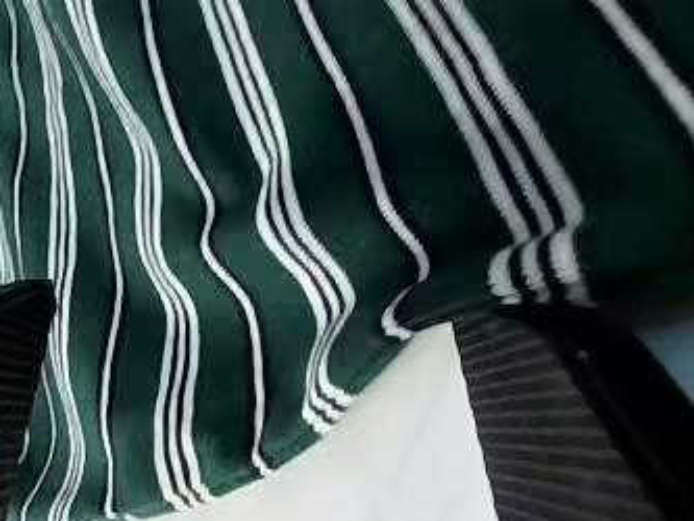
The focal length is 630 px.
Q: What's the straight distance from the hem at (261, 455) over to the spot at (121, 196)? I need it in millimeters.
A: around 77 millimeters
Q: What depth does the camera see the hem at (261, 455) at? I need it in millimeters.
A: around 124 millimeters
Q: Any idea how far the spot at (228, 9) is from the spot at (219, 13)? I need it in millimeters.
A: around 3 millimeters
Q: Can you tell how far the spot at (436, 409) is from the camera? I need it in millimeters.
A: around 106 millimeters
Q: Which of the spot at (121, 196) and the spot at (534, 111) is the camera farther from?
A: the spot at (121, 196)
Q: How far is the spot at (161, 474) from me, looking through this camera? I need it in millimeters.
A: around 137 millimeters
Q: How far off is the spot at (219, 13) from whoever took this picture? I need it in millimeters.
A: around 142 millimeters
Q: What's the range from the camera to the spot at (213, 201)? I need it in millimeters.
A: around 135 millimeters
